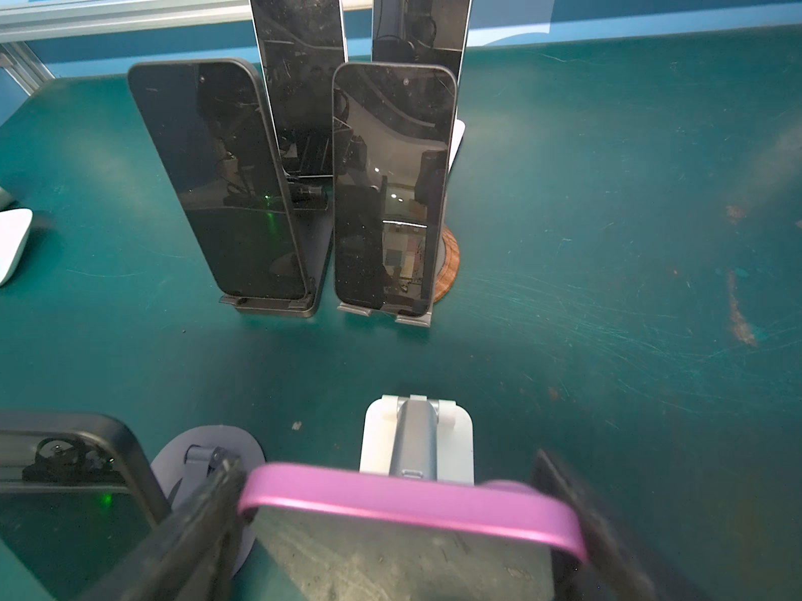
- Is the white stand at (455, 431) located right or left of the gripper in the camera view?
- Right.
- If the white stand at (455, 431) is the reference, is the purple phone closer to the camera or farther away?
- Closer.
